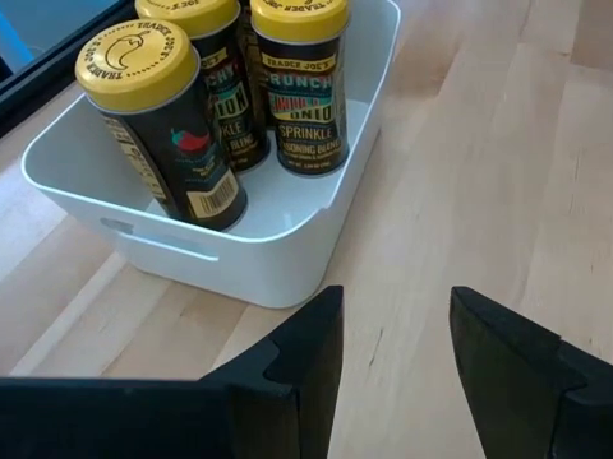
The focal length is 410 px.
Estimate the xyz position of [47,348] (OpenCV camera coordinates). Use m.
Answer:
(-0.136, 0.064, 0.232)

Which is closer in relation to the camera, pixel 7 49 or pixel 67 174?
pixel 67 174

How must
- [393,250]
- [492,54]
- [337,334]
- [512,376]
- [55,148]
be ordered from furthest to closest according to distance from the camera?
[492,54], [393,250], [55,148], [337,334], [512,376]

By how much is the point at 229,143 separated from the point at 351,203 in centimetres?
8.6

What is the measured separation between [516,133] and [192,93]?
230mm

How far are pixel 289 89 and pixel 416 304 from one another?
13.6 centimetres

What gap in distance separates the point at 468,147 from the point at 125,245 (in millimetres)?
228

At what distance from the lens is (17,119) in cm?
33.9

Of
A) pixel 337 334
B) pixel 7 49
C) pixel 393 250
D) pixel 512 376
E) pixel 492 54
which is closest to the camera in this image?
pixel 512 376

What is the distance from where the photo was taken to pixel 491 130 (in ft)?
0.971

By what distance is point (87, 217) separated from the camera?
197 millimetres

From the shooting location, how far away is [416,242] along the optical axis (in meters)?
0.247

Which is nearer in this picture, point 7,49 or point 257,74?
point 257,74

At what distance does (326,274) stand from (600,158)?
21.2 cm

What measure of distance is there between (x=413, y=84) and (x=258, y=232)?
18.3 centimetres

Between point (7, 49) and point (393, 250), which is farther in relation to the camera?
point (7, 49)

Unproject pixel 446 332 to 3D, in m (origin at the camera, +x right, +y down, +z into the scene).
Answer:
(0.075, 0.055, 0.214)

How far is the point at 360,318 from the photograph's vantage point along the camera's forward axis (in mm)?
224

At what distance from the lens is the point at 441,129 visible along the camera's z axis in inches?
11.82

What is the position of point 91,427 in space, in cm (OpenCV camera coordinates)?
(-1.9, 1.7, 3.8)

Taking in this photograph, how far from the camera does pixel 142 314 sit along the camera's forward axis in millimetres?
238

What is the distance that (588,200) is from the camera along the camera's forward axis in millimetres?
252

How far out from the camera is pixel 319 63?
210 millimetres
